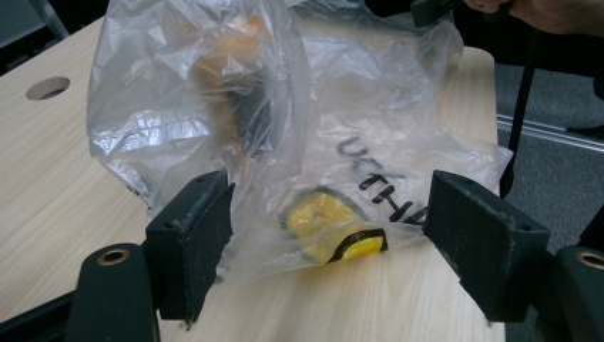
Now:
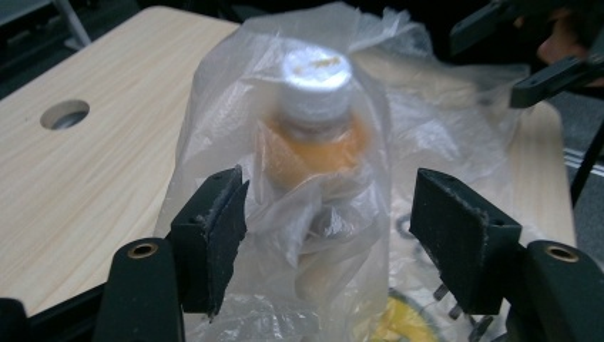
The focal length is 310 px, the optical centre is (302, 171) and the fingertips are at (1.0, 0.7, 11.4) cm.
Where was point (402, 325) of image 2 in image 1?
[331, 211]
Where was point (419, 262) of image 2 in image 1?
[351, 168]
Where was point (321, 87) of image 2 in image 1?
out of view
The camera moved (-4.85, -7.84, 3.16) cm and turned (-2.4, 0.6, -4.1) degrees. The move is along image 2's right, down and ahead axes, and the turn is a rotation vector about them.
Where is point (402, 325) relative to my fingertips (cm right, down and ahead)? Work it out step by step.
Match in image 1: (331, 211)
Lens distortion: small
Corrected for the turn = (331, 211) rotated by (2.4, -0.6, 4.1) degrees = (325, 200)
Disparity in y = 200 - 325 = -125 px
Pixels from centre = 200 - 171 = 29 px
Depth = (focal length · move down - pixels from centre · move ahead) / disparity = (310 · (-7.84) - 29 · 3.16) / (-125) = (-2430.4 - 91.64) / (-125) = -2522.04 / (-125) = 20.2 cm
Right of the camera = (x - centre x) · depth / focal length = (402 - 302) · 20.2 / 310 = 6.5 cm
Down from the camera = (y - centre y) · depth / focal length = (325 - 171) · 20.2 / 310 = 10.0 cm
From the fingertips = (right, down, depth) - fingertips = (6.5, 10.0, 20.2) - (1.0, 0.7, 11.4) = (5.5, 9.3, 8.8) cm
Would closing now pinch that exact spot? no
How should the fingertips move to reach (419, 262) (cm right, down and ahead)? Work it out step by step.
Match in image 1: (351, 168)
Lens distortion: small
Corrected for the turn = (351, 168) rotated by (2.4, -0.6, 4.1) degrees = (348, 158)
Disparity in y = 158 - 262 = -104 px
Pixels from centre = 158 - 171 = -13 px
Depth = (focal length · move down - pixels from centre · move ahead) / disparity = (310 · (-7.84) - (-13) · 3.16) / (-104) = (-2430.4 - (-41.08)) / (-104) = -2389.32 / (-104) = 23.0 cm
Right of the camera = (x - centre x) · depth / focal length = (419 - 302) · 23.0 / 310 = 8.7 cm
Down from the camera = (y - centre y) · depth / focal length = (262 - 171) · 23.0 / 310 = 6.8 cm
From the fingertips = (right, down, depth) - fingertips = (8.7, 6.8, 23.0) - (1.0, 0.7, 11.4) = (7.7, 6.1, 11.6) cm
Would closing now pinch that exact spot? no
